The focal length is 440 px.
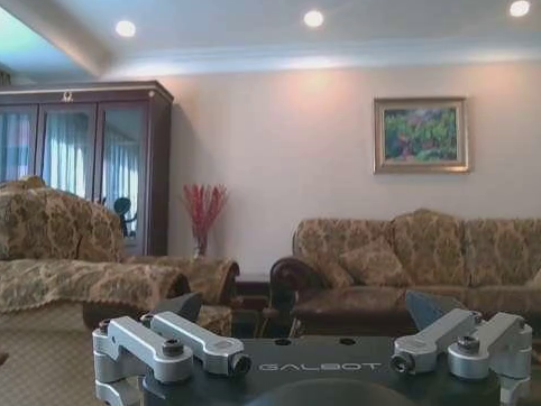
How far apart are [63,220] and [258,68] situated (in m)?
2.469

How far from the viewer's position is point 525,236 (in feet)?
10.288

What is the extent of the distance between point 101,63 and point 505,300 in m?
3.756

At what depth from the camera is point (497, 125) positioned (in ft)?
11.673

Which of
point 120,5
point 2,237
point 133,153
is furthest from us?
point 133,153

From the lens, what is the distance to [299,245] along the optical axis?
3349 mm

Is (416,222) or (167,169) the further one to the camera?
(167,169)

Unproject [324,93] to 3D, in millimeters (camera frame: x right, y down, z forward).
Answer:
(467, -938, 3774)

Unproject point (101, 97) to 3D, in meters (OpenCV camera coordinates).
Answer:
(-1.356, -0.852, 3.567)

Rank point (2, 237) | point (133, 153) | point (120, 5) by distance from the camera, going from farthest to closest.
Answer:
point (133, 153)
point (120, 5)
point (2, 237)

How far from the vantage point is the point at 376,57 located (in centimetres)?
374.4

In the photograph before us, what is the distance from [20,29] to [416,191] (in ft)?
10.576

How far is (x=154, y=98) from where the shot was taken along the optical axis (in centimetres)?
352.1

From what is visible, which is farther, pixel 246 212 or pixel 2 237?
pixel 246 212

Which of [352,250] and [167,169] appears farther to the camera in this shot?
[167,169]

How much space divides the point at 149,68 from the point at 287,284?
243.2 centimetres

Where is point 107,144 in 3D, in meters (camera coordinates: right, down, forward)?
(-1.306, -0.472, 3.562)

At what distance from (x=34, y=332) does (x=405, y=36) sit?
3407 millimetres

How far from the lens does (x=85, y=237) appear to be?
2.026m

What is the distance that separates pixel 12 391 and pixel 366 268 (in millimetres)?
2162

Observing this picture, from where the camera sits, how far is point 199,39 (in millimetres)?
3753

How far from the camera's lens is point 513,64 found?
11.797 ft

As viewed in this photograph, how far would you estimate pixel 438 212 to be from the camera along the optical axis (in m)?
3.416
